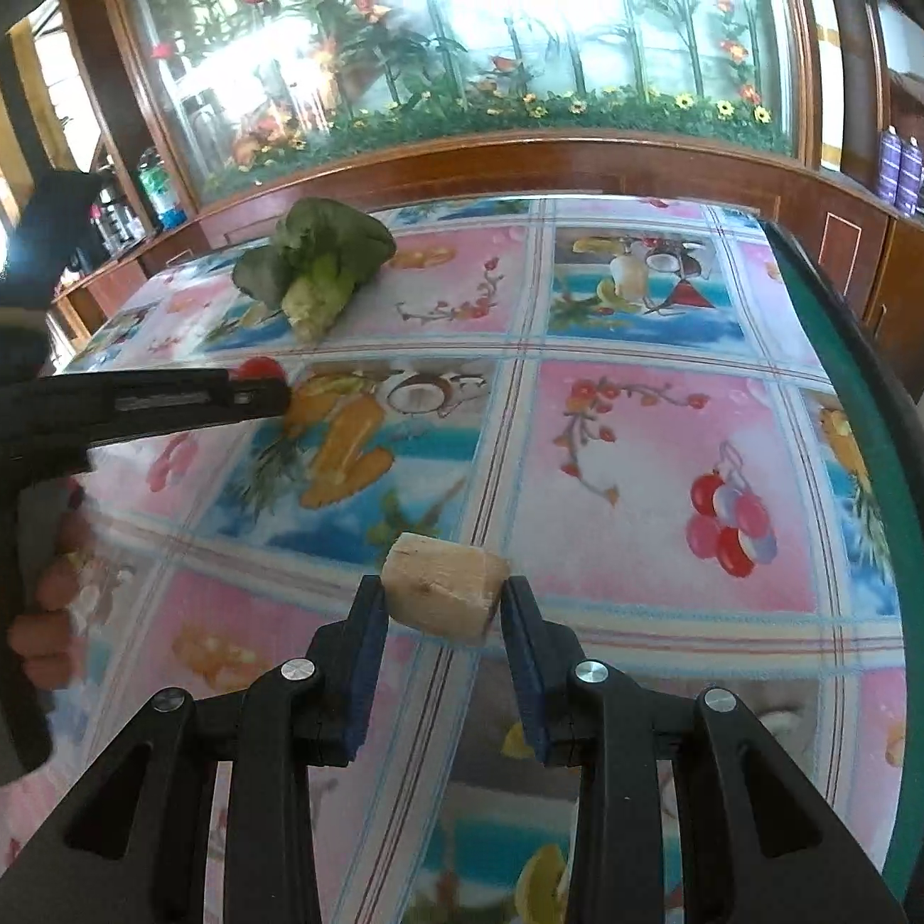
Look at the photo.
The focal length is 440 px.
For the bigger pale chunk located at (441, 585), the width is 3.2 centimetres.
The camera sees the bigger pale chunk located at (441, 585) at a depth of 11.0 centimetres.
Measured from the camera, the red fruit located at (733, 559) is 13.0 centimetres away.
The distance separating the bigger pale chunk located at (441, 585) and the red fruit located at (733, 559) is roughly 10.8 centimetres.
